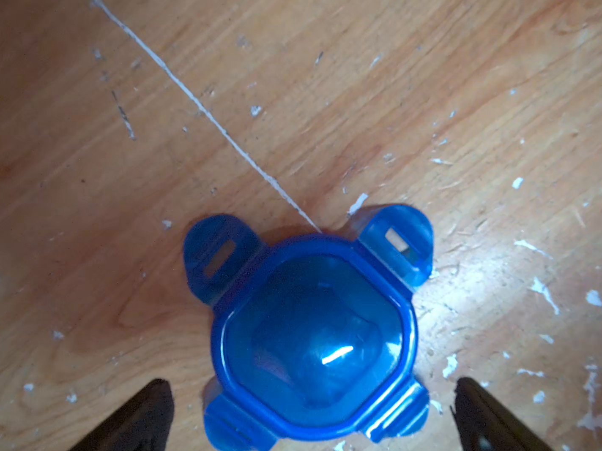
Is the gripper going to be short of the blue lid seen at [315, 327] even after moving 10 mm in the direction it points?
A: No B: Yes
B
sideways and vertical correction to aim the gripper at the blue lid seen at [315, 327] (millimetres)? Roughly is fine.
1 mm to the right, then 3 mm up
